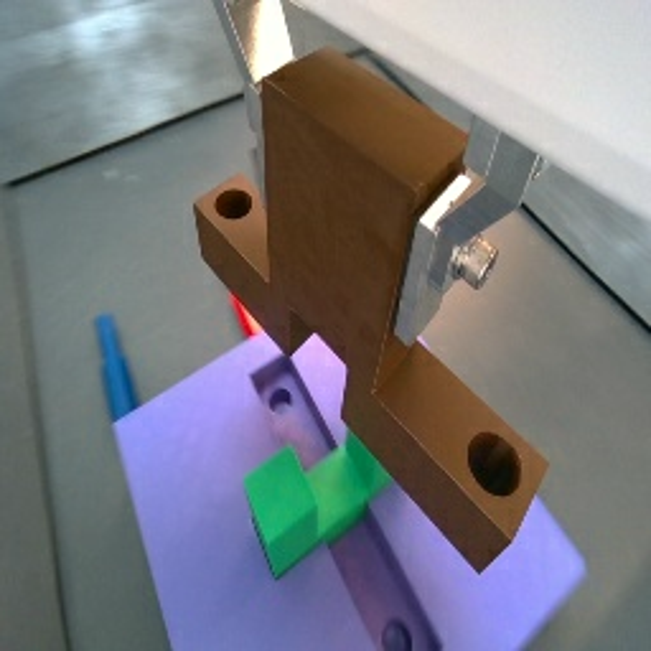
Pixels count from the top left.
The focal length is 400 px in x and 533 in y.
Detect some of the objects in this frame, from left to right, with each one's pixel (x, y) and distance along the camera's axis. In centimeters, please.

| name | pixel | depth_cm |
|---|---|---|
| purple base plate | [186, 456] | 27.6 |
| red plastic part | [247, 324] | 37.5 |
| green plastic block | [283, 504] | 20.6 |
| green plastic block | [339, 489] | 25.6 |
| green plastic block | [375, 476] | 24.4 |

